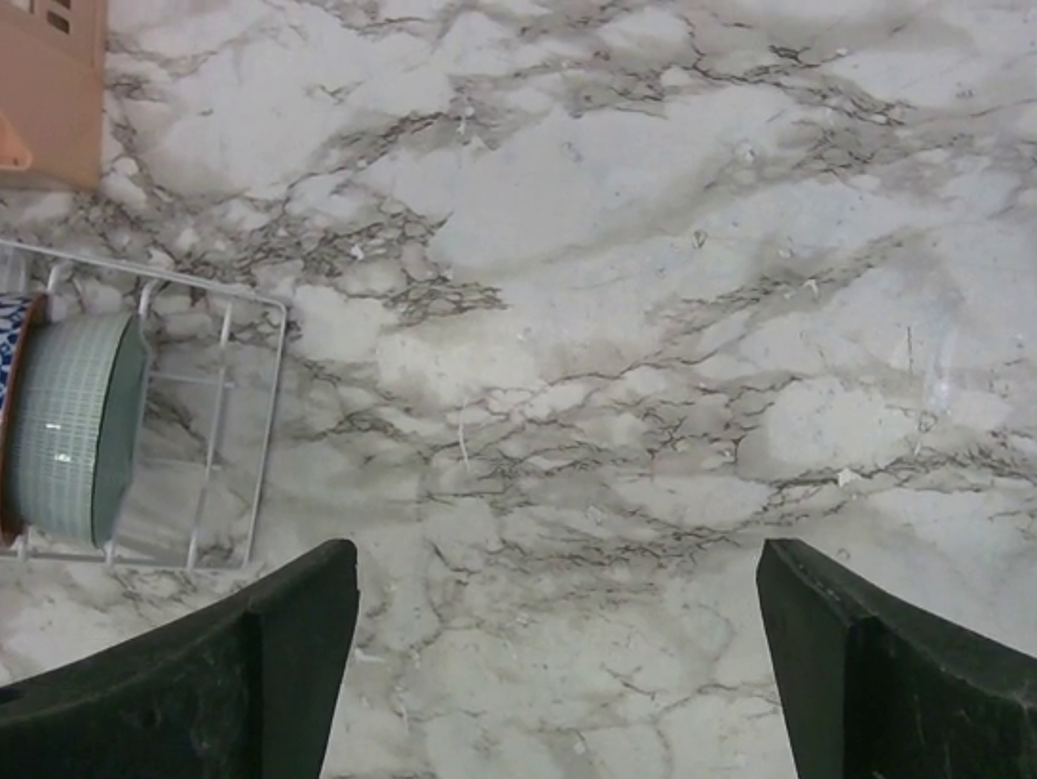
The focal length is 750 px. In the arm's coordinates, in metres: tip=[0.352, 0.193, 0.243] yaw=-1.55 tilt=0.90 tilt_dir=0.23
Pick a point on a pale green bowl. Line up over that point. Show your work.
Pale green bowl: at (69, 428)
Going straight down, the gripper lands at: (690, 492)
Error right in the image ≈ -0.235 m
Error up in the image ≈ 0.032 m
Image right, in the arm's axes = (cos(yaw), sin(yaw)) = (cos(-1.55), sin(-1.55)) = (0.021, -1.000)
Image up, in the arm's axes = (-sin(yaw), cos(yaw)) = (1.000, 0.021)
Move = error right · image right + error up · image up = -0.235 · (0.021, -1.000) + 0.032 · (1.000, 0.021) = (0.027, 0.236) m
Target = tip + move = (0.352, 0.193) + (0.027, 0.236) = (0.379, 0.429) m
Length of the move = √(0.027² + 0.236²) = 0.238 m
Lined up before moving (within 0.02 m)? 0.238 ≥ 0.02, so no
